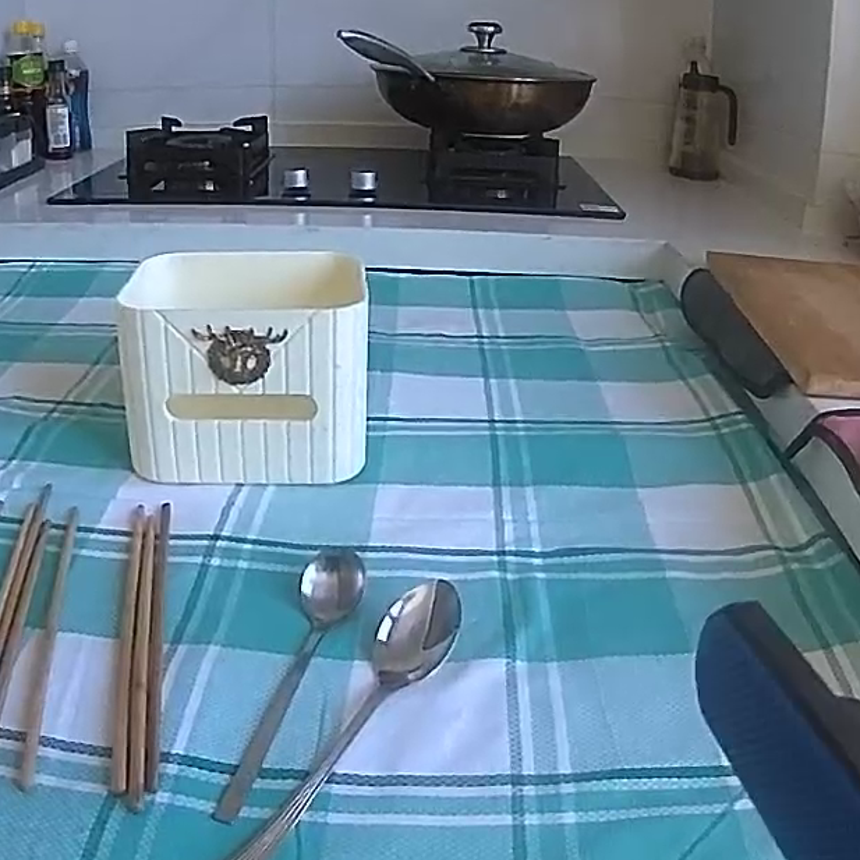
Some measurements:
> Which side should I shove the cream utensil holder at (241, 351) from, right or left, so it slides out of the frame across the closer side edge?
right
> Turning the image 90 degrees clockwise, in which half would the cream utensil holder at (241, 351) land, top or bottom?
top
